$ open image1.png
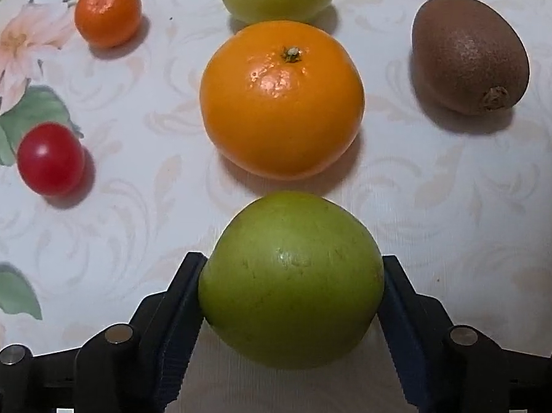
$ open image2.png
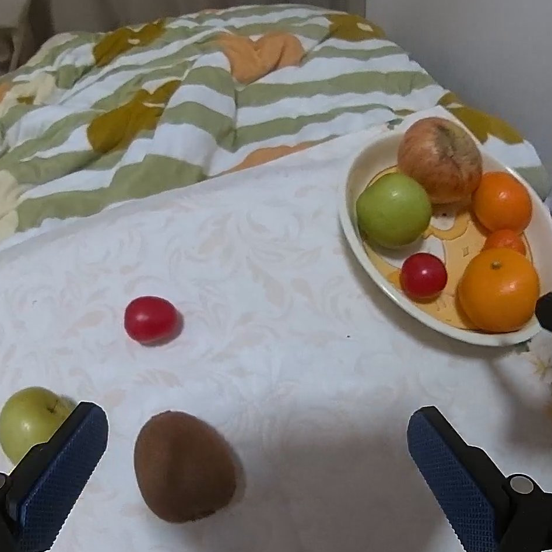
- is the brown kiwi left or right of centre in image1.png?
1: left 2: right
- 2
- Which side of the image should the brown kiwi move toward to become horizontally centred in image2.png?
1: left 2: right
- 2
